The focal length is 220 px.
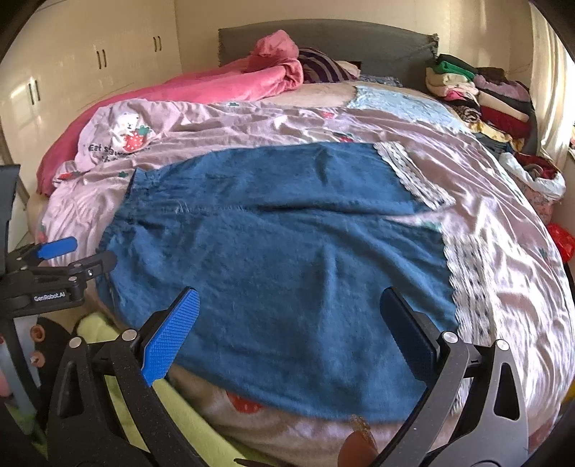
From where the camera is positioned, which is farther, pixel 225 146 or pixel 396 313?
pixel 225 146

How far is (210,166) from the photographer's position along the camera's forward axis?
0.349 meters

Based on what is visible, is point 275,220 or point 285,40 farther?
point 285,40

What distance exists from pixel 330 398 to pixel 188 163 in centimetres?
38.8

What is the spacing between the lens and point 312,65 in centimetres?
120.4

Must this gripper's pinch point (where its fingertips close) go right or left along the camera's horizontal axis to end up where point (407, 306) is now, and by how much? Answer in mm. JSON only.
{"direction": "right", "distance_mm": 52}

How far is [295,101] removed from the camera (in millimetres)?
774

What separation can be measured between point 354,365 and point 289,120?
0.524 metres

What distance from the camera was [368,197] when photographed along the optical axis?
286mm

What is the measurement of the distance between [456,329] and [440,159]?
0.350 metres

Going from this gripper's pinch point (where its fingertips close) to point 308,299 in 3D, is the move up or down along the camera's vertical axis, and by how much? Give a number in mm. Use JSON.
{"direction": "down", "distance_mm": 24}

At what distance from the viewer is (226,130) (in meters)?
0.472

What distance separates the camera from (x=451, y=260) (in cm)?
20.0

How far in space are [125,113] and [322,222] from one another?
0.676 metres

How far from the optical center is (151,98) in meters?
0.571

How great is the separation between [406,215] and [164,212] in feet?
1.059

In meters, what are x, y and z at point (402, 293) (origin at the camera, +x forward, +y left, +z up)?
(0.183, -0.109, -0.060)

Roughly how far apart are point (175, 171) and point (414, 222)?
14.78 inches

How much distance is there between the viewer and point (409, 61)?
1.282m

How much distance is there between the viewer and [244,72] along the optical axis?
109.2 centimetres

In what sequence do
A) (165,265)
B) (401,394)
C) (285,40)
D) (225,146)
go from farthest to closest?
(285,40), (225,146), (165,265), (401,394)

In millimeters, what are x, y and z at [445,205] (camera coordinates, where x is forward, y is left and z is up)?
(271, -238, 37)

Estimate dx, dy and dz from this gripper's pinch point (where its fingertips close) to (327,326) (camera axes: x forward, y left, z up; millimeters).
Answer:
(40, -32, -44)

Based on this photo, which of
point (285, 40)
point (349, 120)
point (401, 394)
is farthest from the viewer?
point (285, 40)

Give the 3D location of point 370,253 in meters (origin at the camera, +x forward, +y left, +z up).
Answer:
(0.211, -0.083, -0.024)

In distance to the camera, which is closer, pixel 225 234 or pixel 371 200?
pixel 225 234

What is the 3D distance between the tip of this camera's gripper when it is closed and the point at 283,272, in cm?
7.7
